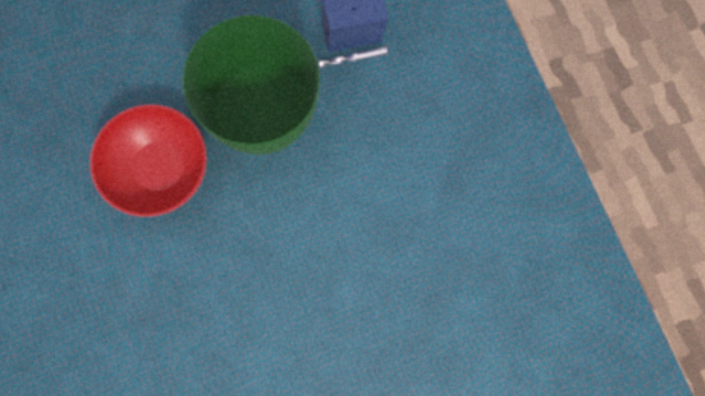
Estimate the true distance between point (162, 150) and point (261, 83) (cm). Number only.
16.5

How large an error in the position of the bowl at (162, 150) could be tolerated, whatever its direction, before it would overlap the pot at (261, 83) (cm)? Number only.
1.4

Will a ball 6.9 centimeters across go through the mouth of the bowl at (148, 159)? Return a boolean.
True

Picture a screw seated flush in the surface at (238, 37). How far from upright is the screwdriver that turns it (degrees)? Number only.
85

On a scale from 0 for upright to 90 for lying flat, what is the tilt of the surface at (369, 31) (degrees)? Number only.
0

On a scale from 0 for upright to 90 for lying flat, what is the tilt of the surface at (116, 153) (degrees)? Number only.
49

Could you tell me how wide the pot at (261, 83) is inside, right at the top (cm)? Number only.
15.8

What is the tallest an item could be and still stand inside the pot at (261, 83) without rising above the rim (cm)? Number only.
11.5

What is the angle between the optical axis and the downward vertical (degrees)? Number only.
8

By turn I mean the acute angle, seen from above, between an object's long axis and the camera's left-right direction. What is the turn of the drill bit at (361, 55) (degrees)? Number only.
14

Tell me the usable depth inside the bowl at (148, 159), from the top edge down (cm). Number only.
4.2

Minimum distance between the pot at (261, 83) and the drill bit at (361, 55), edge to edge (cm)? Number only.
3.5

